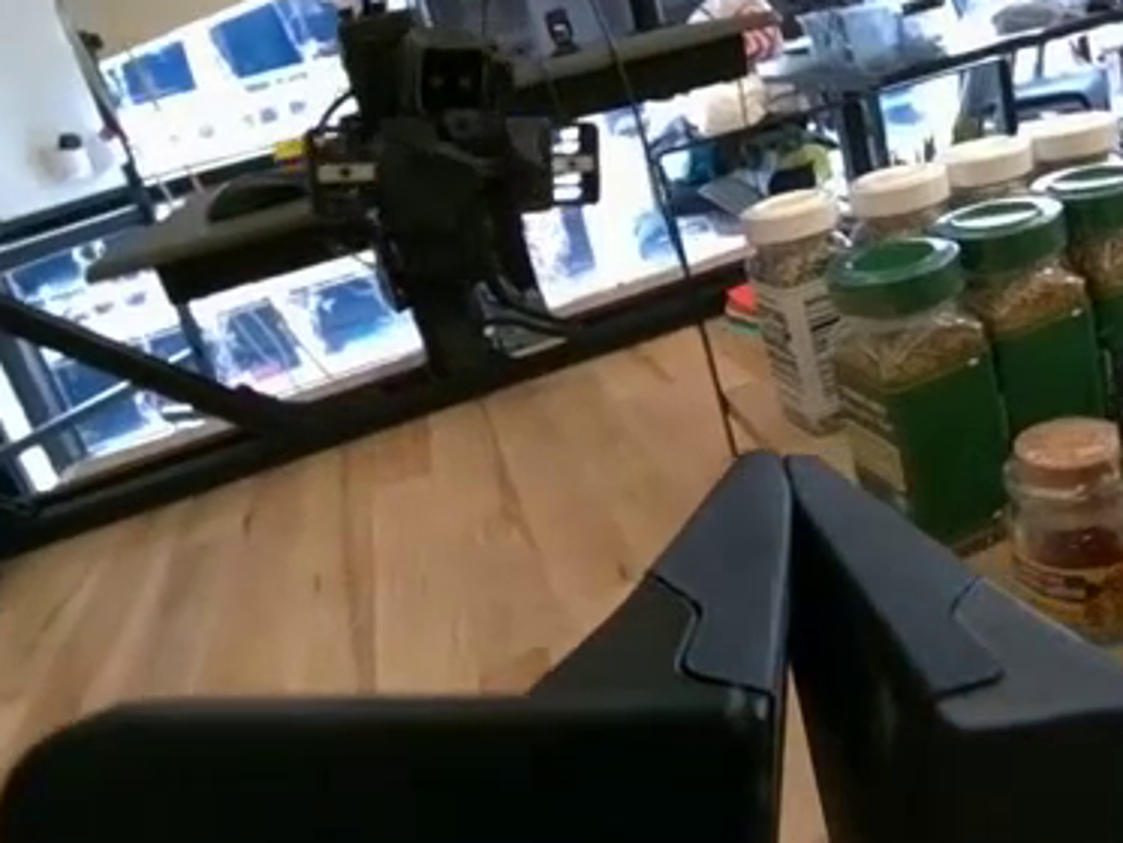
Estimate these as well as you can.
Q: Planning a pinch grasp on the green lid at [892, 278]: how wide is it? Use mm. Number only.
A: 40
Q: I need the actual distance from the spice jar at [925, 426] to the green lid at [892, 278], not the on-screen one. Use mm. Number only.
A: 51
